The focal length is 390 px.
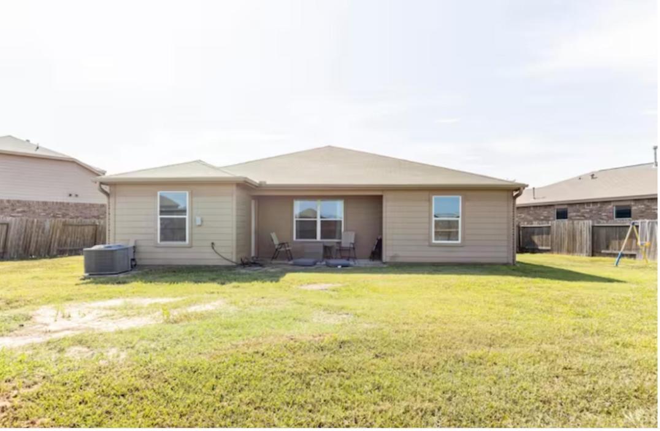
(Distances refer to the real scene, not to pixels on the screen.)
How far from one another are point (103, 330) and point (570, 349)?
15.6ft

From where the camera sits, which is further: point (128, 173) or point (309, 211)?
point (309, 211)

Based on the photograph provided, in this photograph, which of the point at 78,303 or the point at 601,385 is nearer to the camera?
the point at 601,385

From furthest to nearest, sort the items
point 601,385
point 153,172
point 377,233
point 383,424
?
point 377,233, point 153,172, point 601,385, point 383,424

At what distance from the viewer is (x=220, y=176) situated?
9.83 metres

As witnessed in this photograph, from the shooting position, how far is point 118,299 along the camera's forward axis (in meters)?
6.07

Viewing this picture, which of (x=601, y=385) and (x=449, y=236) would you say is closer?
(x=601, y=385)

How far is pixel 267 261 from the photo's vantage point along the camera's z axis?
462 inches

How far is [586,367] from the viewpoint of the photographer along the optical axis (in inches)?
127

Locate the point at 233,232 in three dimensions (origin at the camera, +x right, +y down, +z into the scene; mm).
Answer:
(-2470, 439, 10039)

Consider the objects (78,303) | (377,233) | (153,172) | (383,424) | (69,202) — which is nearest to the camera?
(383,424)

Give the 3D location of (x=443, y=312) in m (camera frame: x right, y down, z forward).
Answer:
(1.49, 1.27, 5.14)

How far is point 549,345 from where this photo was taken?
3.79m

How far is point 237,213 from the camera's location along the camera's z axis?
1017 cm

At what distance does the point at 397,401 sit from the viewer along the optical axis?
269cm

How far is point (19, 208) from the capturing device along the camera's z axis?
17.2 metres

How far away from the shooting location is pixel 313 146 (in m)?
15.9

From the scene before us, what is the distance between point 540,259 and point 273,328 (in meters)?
13.0

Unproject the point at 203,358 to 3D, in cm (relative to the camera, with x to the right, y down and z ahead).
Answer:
(-108, 122, 335)

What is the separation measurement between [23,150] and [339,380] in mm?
20237

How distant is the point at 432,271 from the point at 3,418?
827cm

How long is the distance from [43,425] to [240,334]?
6.03ft

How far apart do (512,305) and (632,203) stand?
14.7 metres
